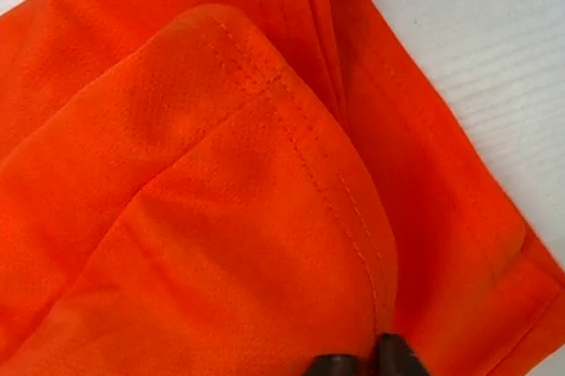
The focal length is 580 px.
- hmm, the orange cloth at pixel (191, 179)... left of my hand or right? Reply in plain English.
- To grasp the orange cloth at pixel (191, 179), the jaws have to slide left.
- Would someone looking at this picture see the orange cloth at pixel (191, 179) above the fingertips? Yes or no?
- Yes.
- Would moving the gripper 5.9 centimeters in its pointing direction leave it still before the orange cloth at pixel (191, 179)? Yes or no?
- no
